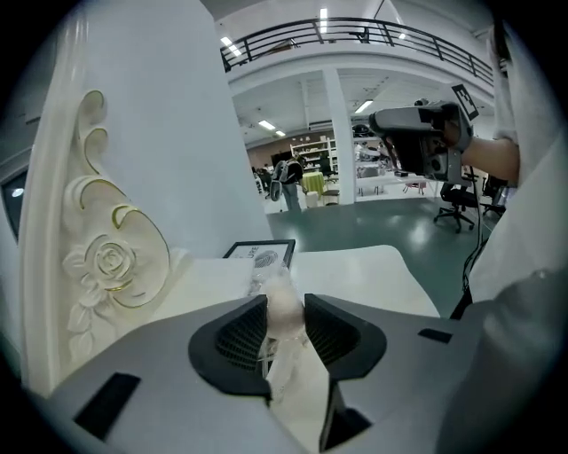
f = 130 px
Q: Estimate the distance between the camera and the point at column 329, row 220.
A: 189.8 cm.
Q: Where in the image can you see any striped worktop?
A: I don't see any striped worktop in this image.
Q: Point to any worktop, then give the depth in cm.
A: column 355, row 266, 25.0 cm
Q: Please report the distance between the lens and the point at column 198, row 227.
A: Depth: 30.4 cm.
